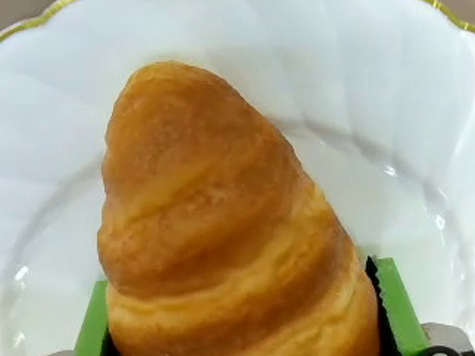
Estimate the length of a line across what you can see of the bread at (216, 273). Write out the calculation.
Actual size: about 5.5 cm
Edge pixels: (109, 281), (359, 264)
Size in pixels = sqrt((359 - 109)^2 + (281 - 264)^2) = 251 px
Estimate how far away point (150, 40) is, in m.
0.115
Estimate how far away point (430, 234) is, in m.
0.136
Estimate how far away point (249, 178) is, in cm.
10.1
